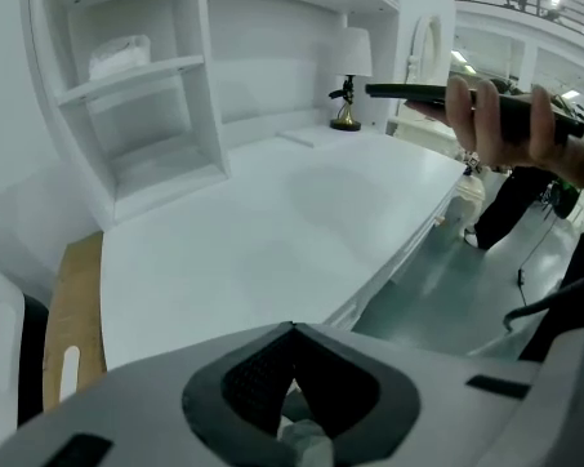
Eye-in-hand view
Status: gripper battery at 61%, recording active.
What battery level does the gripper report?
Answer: 61%
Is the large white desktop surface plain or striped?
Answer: Plain
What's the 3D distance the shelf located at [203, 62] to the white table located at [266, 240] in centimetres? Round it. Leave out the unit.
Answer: 35
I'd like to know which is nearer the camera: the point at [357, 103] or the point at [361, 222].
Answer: point at [361, 222]
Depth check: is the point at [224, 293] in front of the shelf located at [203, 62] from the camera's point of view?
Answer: Yes
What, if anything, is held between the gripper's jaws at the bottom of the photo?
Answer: The gripper doesn't appear to be holding anything.
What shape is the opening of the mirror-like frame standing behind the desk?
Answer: It is oval.
